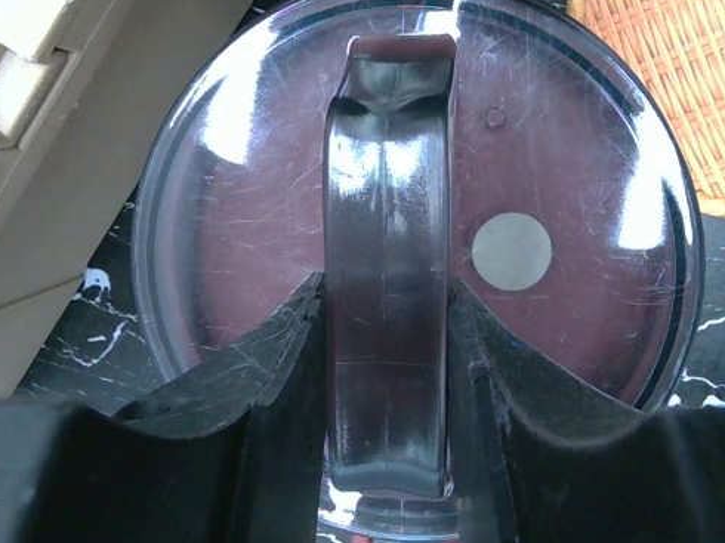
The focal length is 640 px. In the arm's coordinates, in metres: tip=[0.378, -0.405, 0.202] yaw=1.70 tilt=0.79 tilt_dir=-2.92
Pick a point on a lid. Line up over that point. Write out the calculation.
Lid: pixel (574, 215)
Where the gripper would land: (384, 281)
Error right in the picture ≈ 0.046 m
Error up in the picture ≈ 0.014 m
Picture right, in the arm's axes = (cos(yaw), sin(yaw)) = (cos(1.70), sin(1.70)) = (-0.129, 0.992)
Picture up, in the arm's axes = (-sin(yaw), cos(yaw)) = (-0.992, -0.129)
Move = error right × picture right + error up × picture up = 0.046 × (-0.129, 0.992) + 0.014 × (-0.992, -0.129) = (-0.020, 0.044) m
New position = tip + move = (0.378, -0.405) + (-0.020, 0.044) = (0.358, -0.361) m
Distance to move = √((-0.020)² + 0.044²) = 0.048 m
Already lined up (within 0.02 m)? 0.048 ≥ 0.02, so no
